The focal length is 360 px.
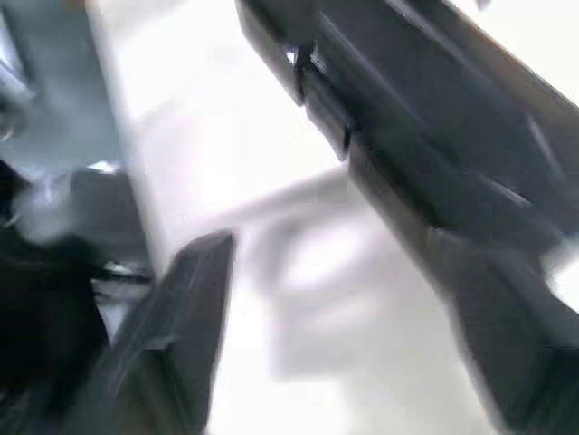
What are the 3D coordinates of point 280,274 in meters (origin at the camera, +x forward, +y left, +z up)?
(0.143, 0.002, -0.023)

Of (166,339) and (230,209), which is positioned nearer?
(166,339)

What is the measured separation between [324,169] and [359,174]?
0.034 m

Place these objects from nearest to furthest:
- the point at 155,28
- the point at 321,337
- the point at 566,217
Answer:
the point at 566,217
the point at 321,337
the point at 155,28

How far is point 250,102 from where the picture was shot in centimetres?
17.7

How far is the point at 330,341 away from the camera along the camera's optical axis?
13.0cm

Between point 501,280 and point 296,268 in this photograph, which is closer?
point 501,280

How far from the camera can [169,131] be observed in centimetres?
17.7

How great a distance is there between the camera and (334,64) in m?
0.121

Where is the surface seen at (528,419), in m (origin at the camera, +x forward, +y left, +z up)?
(0.065, -0.045, -0.037)

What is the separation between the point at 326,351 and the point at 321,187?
6.7 cm

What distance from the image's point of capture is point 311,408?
0.398 ft

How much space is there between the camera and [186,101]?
183mm

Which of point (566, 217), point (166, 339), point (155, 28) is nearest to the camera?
point (166, 339)

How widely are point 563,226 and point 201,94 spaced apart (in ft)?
0.530

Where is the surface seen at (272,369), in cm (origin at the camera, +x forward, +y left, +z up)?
(12.8, 0.4, -5.5)

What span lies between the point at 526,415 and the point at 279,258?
95mm

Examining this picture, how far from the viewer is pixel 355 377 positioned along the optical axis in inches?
4.87

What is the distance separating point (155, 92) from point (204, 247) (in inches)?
5.38

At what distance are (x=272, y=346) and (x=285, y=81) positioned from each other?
0.356 feet

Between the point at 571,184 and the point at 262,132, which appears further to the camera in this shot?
the point at 262,132

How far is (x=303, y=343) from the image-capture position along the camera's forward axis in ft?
0.430

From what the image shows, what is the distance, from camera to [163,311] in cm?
6.5
